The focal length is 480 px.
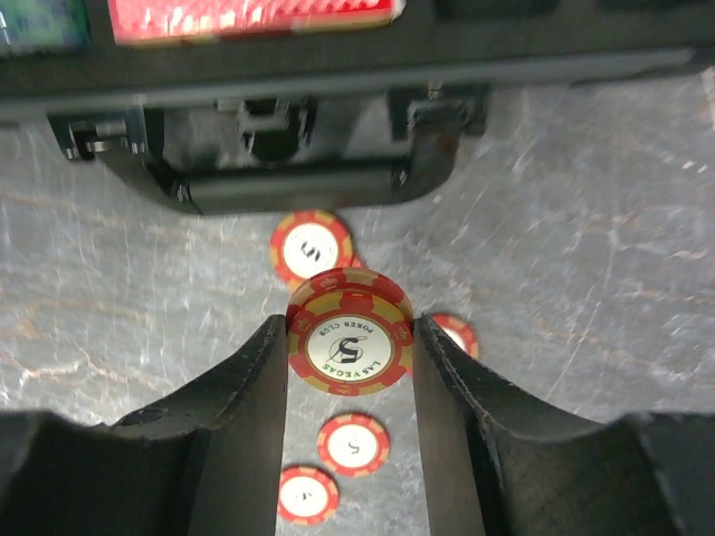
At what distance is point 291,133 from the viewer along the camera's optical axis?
0.179 m

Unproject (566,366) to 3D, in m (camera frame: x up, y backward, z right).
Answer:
(-0.051, -0.250, 0.109)

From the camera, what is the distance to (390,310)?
0.460 feet

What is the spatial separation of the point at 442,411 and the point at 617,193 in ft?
0.603

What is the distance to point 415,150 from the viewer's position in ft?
0.608

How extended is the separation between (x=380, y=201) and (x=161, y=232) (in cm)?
11.1

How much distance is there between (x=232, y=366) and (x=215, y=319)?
0.159m

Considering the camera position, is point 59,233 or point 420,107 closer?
point 420,107

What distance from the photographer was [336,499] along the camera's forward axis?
0.276m

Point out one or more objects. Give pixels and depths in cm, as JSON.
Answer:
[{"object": "poker chip", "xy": [350, 348], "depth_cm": 14.7}]

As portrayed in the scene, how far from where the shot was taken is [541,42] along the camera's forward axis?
15.6 centimetres

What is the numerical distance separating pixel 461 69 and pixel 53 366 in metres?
0.257

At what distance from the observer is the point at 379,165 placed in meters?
0.203

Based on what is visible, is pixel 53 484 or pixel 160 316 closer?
pixel 53 484

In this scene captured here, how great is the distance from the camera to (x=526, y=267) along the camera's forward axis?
23.6 cm

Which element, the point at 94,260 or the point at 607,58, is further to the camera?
the point at 94,260

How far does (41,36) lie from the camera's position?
15.1 cm

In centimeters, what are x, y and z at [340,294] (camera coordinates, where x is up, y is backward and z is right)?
(-0.7, -13.8, -0.5)
